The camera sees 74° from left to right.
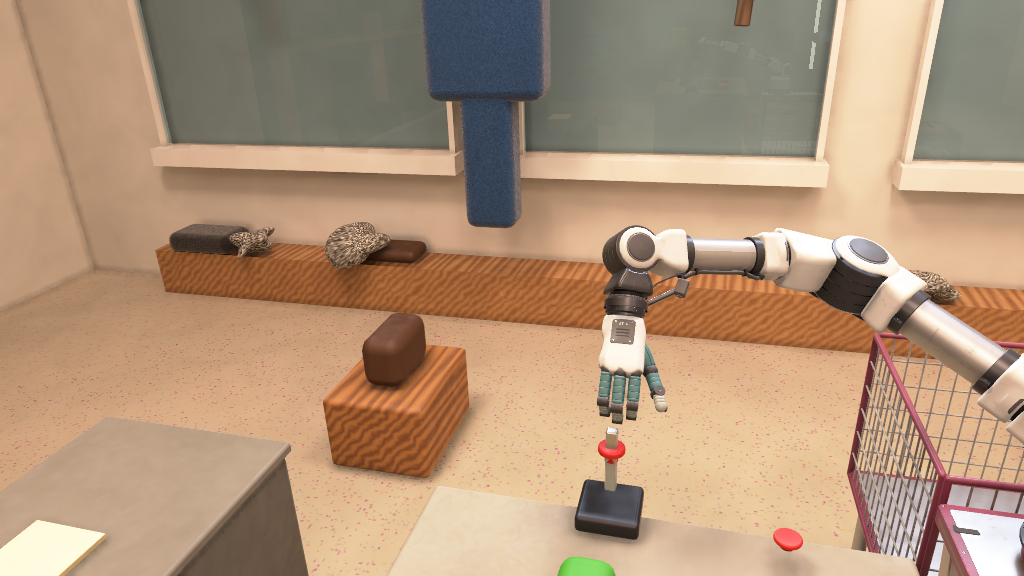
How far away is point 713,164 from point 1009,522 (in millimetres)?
2368

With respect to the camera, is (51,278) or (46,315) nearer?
(46,315)

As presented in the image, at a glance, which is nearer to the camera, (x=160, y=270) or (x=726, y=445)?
(x=726, y=445)

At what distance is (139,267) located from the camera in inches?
180.96

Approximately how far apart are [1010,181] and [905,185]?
1.317 ft

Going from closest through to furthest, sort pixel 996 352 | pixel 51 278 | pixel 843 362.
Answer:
pixel 996 352
pixel 843 362
pixel 51 278

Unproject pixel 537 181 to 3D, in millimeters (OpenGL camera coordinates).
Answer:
(136, 568, -3633)

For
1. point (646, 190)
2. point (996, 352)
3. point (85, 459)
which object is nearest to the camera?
point (996, 352)

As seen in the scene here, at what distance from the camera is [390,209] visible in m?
3.928

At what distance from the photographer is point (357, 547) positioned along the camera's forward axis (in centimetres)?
222.2

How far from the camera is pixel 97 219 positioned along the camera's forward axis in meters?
4.529

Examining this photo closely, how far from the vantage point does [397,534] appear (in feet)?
7.449

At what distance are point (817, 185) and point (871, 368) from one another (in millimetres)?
1777

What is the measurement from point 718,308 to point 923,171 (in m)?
1.068

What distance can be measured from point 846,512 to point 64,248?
472.1 centimetres

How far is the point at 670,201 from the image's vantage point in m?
3.490

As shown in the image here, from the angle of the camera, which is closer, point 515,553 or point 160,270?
point 515,553

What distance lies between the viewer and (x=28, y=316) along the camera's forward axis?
4012 millimetres

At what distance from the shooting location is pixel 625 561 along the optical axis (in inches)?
39.67

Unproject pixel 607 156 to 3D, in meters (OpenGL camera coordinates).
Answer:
(0.479, 0.660, -3.423)

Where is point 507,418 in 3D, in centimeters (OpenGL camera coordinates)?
(-1.9, -55.0, -287.4)

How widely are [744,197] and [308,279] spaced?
2441 mm

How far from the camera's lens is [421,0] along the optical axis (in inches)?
116.04
